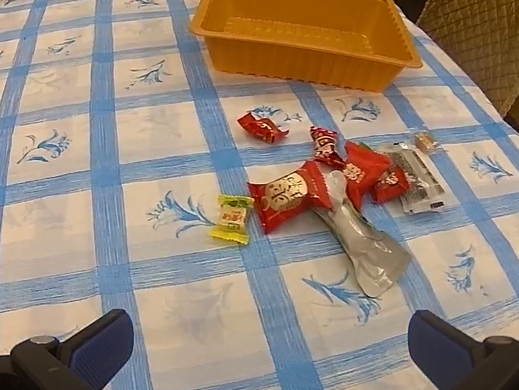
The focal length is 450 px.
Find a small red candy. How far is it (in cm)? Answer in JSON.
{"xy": [261, 126], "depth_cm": 45.2}
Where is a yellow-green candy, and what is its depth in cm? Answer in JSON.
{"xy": [232, 216], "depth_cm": 38.1}
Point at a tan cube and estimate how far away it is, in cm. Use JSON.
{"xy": [426, 142], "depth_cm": 48.4}
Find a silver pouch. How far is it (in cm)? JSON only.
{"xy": [364, 249], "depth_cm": 36.7}
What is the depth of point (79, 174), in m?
0.41
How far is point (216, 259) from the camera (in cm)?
36.4
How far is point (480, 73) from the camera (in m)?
1.04
